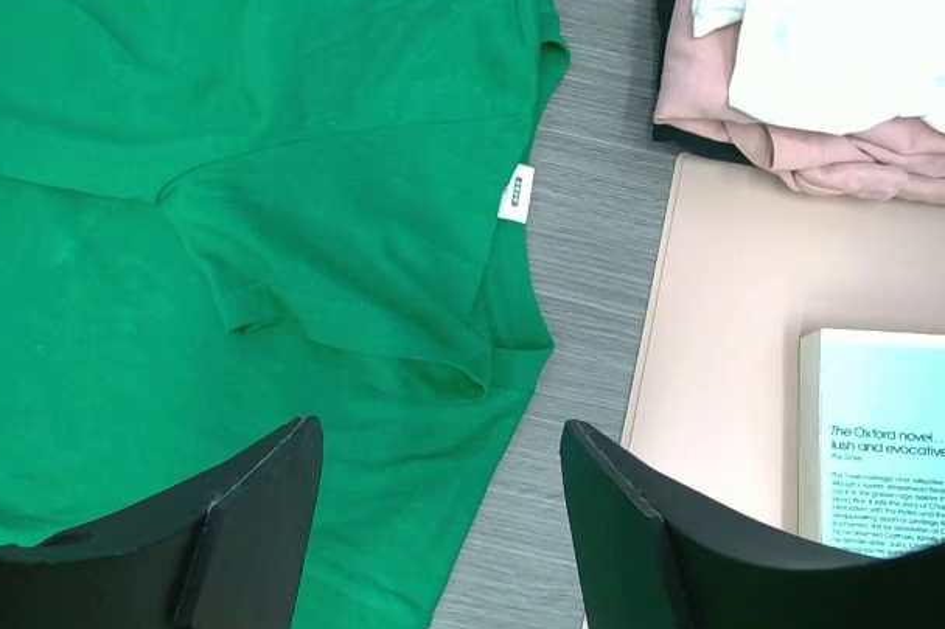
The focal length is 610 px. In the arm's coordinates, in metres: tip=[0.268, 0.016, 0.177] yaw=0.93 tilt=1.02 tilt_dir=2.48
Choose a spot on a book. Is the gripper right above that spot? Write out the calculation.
Book: at (871, 384)
Where the gripper would land: (435, 442)
Error right in the image ≈ 0.205 m
Error up in the image ≈ 0.027 m
Image right, in the arm's axes = (cos(yaw), sin(yaw)) = (cos(0.93), sin(0.93)) = (0.598, 0.802)
Image up, in the arm's axes = (-sin(yaw), cos(yaw)) = (-0.802, 0.598)
Move = error right × image right + error up × image up = 0.205 × (0.598, 0.802) + 0.027 × (-0.802, 0.598) = (0.101, 0.181) m
Goal = tip + move = (0.268, 0.016) + (0.101, 0.181) = (0.369, 0.197) m
Distance to move = √(0.101² + 0.181²) = 0.207 m
Lined up (within 0.02 m)? 0.207 ≥ 0.02, so no
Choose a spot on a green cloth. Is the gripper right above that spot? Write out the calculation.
Green cloth: at (300, 154)
Where the gripper would land: (435, 442)
Error right in the image ≈ -0.071 m
Error up in the image ≈ 0.145 m
Image right, in the arm's axes = (cos(yaw), sin(yaw)) = (cos(0.93), sin(0.93)) = (0.598, 0.802)
Image up, in the arm's axes = (-sin(yaw), cos(yaw)) = (-0.802, 0.598)
Move = error right × image right + error up × image up = -0.071 × (0.598, 0.802) + 0.145 × (-0.802, 0.598) = (-0.159, 0.030) m
Goal = tip + move = (0.268, 0.016) + (-0.159, 0.030) = (0.109, 0.046) m
Distance to move = √((-0.159)² + 0.030²) = 0.162 m
Lined up (within 0.02 m)? 0.162 ≥ 0.02, so no
